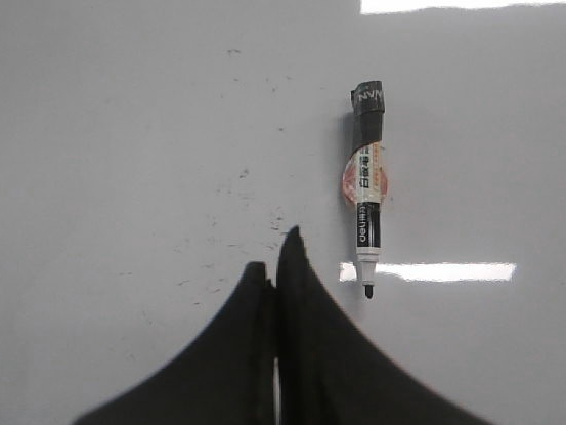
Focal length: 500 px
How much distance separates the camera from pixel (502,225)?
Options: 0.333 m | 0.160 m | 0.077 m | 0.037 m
0.333 m

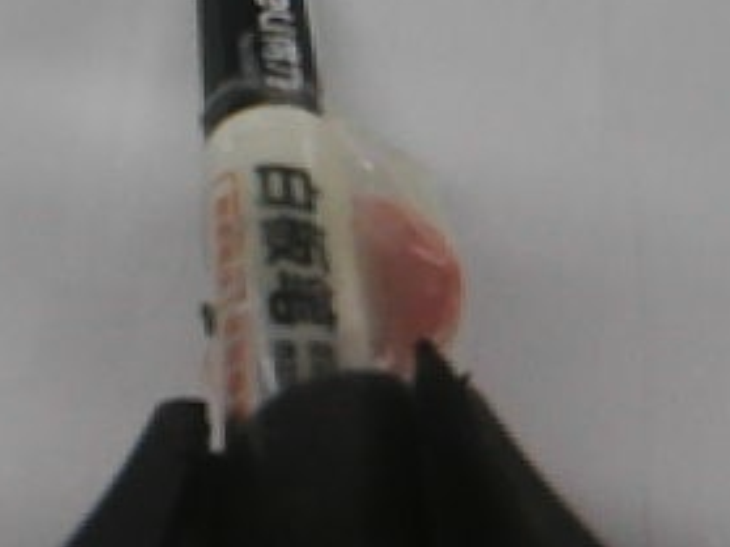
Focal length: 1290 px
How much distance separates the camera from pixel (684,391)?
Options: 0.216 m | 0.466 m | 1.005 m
0.216 m

